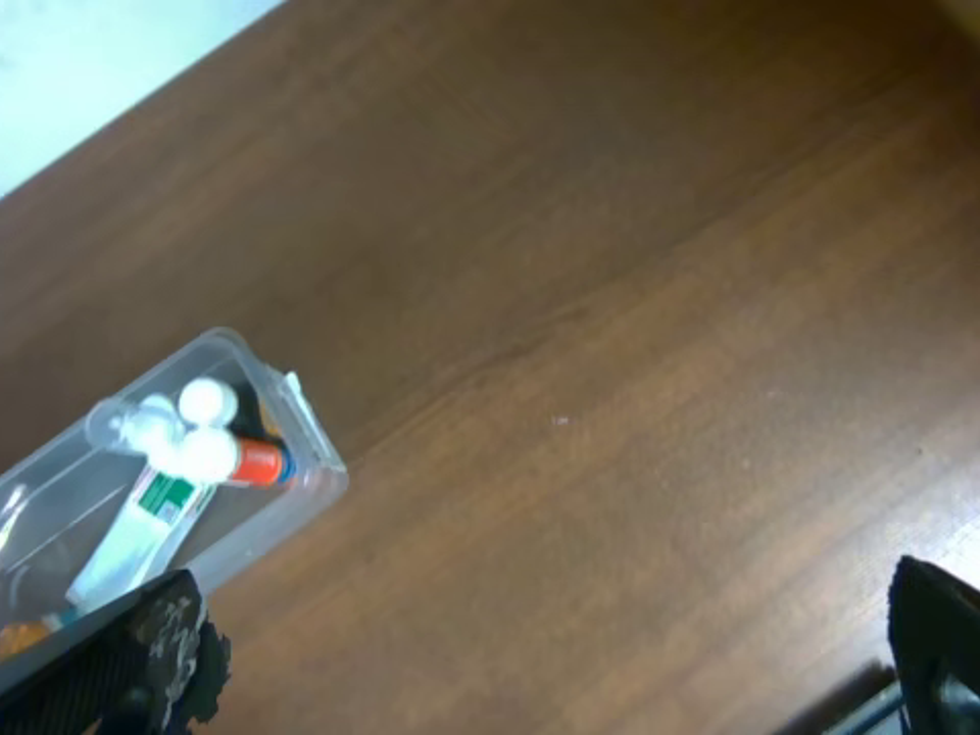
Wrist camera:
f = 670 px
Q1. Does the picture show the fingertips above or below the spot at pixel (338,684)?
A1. above

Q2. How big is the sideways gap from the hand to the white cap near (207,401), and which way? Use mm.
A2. left by 199

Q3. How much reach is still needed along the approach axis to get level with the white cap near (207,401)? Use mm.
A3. 295

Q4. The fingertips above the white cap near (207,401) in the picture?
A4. no

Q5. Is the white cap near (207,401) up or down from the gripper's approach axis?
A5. down

